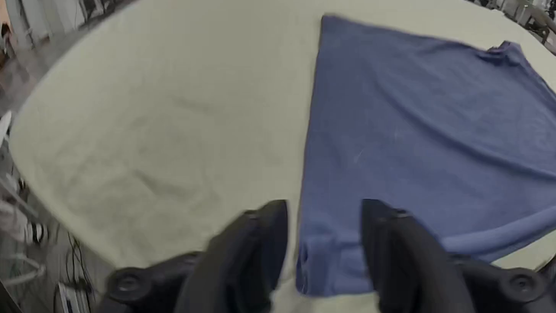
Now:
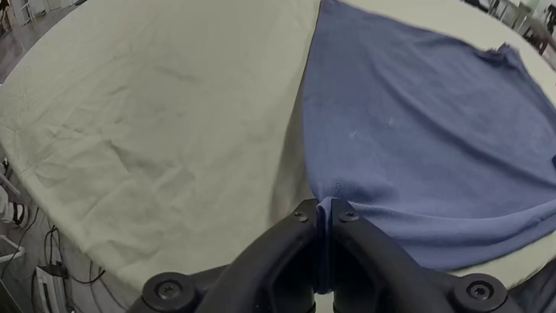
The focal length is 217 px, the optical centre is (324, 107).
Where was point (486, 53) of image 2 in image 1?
[487, 53]
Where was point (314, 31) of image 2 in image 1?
[318, 51]
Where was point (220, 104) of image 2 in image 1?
[237, 131]
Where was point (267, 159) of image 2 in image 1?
[284, 179]
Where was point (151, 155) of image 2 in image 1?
[177, 182]
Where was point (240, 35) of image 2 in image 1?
[248, 60]
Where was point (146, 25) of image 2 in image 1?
[156, 55]
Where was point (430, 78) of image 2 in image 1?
[432, 86]
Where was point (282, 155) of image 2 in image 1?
[298, 174]
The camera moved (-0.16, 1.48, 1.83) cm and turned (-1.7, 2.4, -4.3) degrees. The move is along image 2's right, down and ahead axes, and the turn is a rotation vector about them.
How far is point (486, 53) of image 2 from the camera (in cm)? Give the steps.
Same point in image 1: (487, 53)
Lens distortion: too large to triangulate
Depth by eye ~ 42.8 cm
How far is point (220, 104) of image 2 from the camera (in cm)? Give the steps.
Same point in image 1: (237, 131)
Lens distortion: too large to triangulate
Depth by eye ~ 20.5 cm
